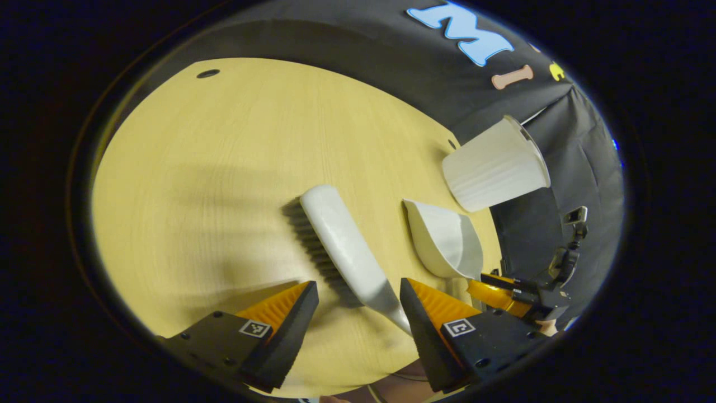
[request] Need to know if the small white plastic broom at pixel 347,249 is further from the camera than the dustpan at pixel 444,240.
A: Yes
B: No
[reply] B
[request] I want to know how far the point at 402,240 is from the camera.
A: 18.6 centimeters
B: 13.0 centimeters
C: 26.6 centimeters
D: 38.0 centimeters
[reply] C
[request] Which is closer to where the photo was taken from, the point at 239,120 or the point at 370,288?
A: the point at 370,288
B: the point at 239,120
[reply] A
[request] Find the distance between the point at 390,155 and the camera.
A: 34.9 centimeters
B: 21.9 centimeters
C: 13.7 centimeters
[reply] A
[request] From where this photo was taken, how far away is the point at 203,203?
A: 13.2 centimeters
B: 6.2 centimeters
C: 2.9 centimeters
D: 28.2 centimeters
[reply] A
